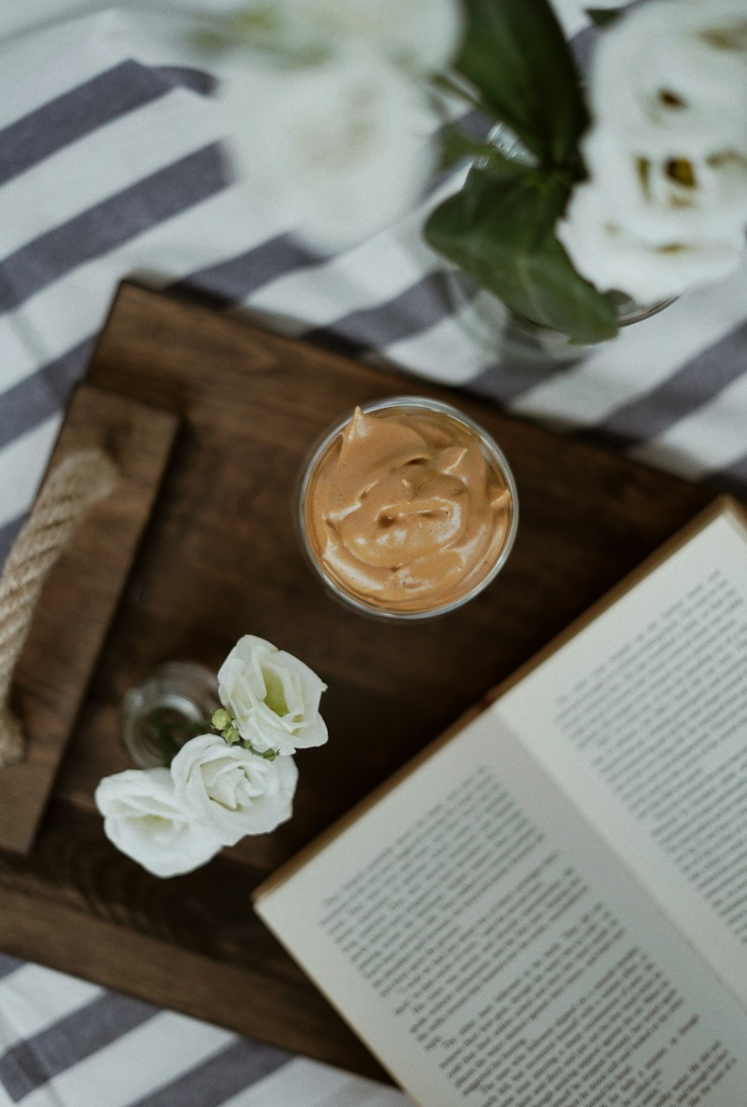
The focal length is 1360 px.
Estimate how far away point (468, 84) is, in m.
0.398
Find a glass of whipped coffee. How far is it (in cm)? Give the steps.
Position in the image: (407, 509)
Opposite edges: (401, 618), (414, 397)
Size in the image = sqrt((414 - 401)**2 + (618 - 397)**2) = 221 px
True size ~ 8.2 cm
Distance from the camera = focal length * true size / size in the image = 1360 * 8.2 / 221 = 50.5 cm
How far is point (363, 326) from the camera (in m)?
0.573
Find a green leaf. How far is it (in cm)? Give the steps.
Position in the image: (521, 248)
Opposite edges: (465, 184), (600, 341)
Size in the image = sqrt((600 - 465)**2 + (341 - 184)**2) = 207 px
True size ~ 6.3 cm
Distance from the camera = focal length * true size / size in the image = 1360 * 6.3 / 207 = 41.4 cm
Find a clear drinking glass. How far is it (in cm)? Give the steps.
Position in the image: (493, 465)
Opposite edges: (355, 609), (462, 412)
Size in the image = sqrt((462 - 355)**2 + (609 - 412)**2) = 224 px
True size ~ 8.7 cm
Distance from the camera = focal length * true size / size in the image = 1360 * 8.7 / 224 = 52.8 cm
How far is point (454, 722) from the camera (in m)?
0.557
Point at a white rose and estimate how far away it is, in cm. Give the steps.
Position in the image: (329, 142)
Opposite edges: (218, 93), (422, 186)
Size in the image = sqrt((422 - 218)**2 + (186 - 93)**2) = 224 px
True size ~ 5.4 cm
Distance from the camera = focal length * true size / size in the image = 1360 * 5.4 / 224 = 32.8 cm
